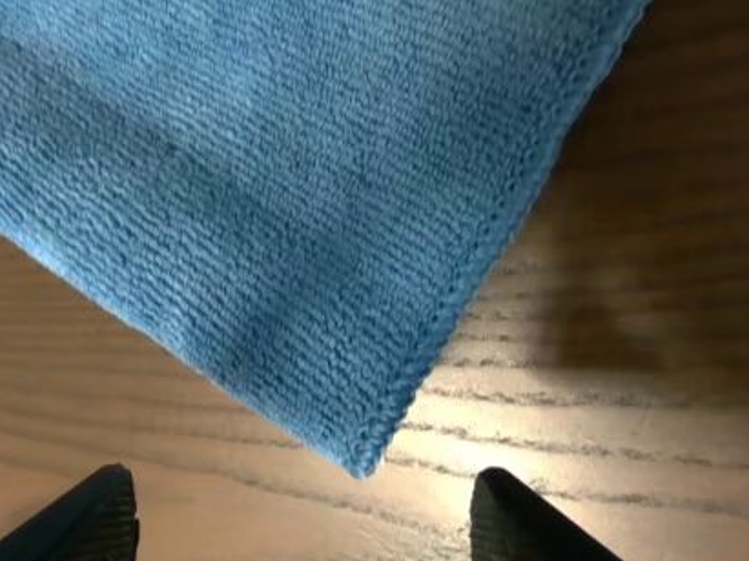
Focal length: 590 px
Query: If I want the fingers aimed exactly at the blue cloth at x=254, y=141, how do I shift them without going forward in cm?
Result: 0.9 to the left, then 5.0 up
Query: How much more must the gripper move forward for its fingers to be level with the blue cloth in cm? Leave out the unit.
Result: 4.6
